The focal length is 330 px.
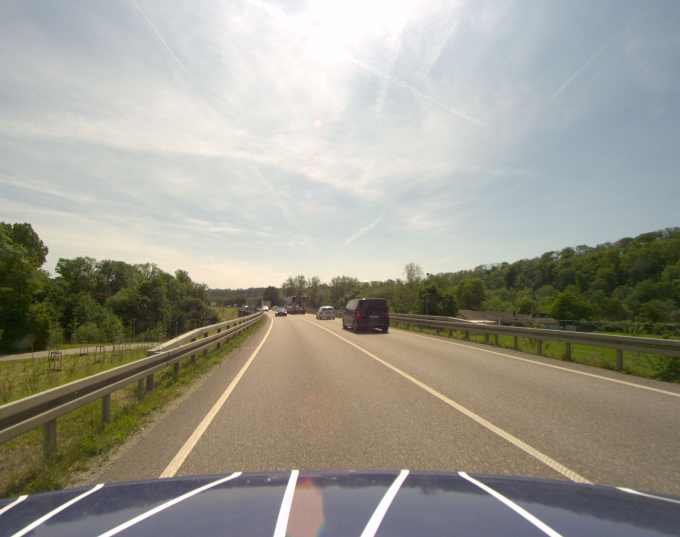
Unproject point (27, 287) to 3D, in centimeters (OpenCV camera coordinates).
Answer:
(-4346, 235, 3982)

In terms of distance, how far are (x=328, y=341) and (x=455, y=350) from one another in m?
5.50

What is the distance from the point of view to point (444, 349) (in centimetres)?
1191

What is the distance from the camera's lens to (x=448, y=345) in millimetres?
13098

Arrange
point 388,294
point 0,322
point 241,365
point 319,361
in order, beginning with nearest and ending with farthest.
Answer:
1. point 241,365
2. point 319,361
3. point 0,322
4. point 388,294

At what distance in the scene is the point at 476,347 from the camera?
41.6 ft

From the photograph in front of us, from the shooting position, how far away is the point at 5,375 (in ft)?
74.3

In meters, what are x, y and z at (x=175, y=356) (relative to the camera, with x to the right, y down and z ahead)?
(-3.30, 1.75, 6.00)

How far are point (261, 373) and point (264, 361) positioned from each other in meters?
1.70

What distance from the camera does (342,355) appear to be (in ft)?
35.2

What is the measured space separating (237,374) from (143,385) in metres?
3.19

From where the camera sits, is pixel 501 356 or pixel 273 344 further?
pixel 273 344

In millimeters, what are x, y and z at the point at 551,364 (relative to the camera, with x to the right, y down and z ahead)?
(5754, 2684, 9585)

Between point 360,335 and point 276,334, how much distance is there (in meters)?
4.97

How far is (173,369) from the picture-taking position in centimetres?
584

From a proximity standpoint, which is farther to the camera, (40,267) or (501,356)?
(40,267)

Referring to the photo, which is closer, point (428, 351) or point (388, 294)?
point (428, 351)

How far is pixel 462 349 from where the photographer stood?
11922 mm

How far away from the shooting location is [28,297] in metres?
40.6

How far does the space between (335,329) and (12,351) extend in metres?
48.0

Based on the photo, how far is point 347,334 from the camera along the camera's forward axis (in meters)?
17.7

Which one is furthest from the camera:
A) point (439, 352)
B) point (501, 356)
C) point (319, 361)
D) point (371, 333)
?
point (371, 333)

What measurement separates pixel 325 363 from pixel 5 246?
5415 cm
